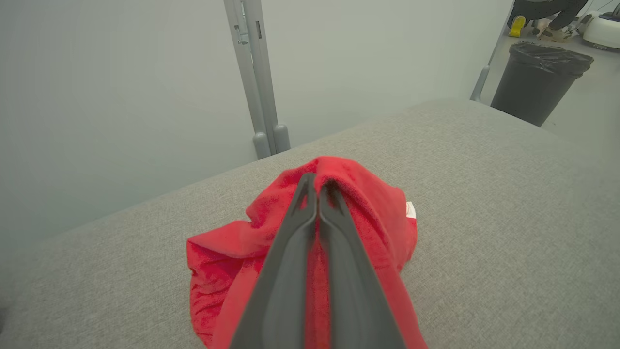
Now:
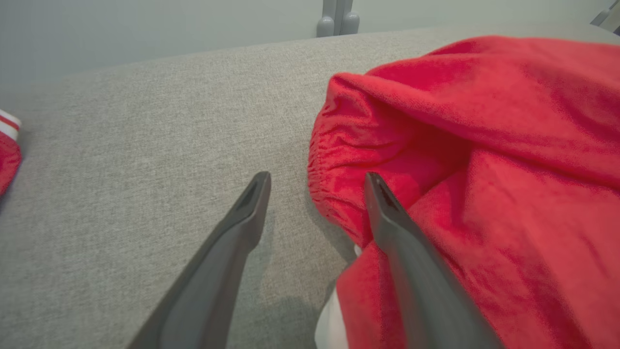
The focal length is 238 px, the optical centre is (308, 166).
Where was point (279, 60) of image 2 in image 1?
[198, 204]
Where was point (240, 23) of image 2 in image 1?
[187, 153]
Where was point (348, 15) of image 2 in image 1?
[276, 127]
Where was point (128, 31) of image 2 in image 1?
[91, 180]
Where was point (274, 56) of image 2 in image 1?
[195, 200]
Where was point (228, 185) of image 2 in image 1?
[149, 325]
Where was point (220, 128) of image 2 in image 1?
[146, 277]
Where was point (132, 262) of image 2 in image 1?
out of view
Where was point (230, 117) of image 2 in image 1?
[154, 265]
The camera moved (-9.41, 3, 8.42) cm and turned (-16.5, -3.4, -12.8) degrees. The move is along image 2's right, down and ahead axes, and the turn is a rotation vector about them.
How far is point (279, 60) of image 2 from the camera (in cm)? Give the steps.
Match in image 1: (198, 204)
Lens distortion: small
With the camera's turn undone = (198, 204) rotated by (16.5, 3.4, 12.8) degrees = (216, 112)
Disparity in x = 216 − 279 = -63 px
Pixels from centre = 216 − 308 = -92 px
Depth = (focal length × move right − pixels from centre × move ahead) ÷ disparity = (238 × (-9.41) − (-92) × 8.42) ÷ (-63) = (-2239.58 − (-774.64)) ÷ (-63) = -1464.94 ÷ (-63) = 23.3 cm
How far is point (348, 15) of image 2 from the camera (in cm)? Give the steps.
Match in image 1: (276, 127)
Lens distortion: small
With the camera's turn undone = (276, 127) rotated by (16.5, 3.4, 12.8) degrees = (306, 47)
Disparity in x = 306 − 348 = -42 px
Pixels from centre = 306 − 308 = -2 px
Depth = (focal length × move right − pixels from centre × move ahead) ÷ disparity = (238 × (-9.41) − (-2) × 8.42) ÷ (-42) = (-2239.58 − (-16.84)) ÷ (-42) = -2222.74 ÷ (-42) = 52.9 cm
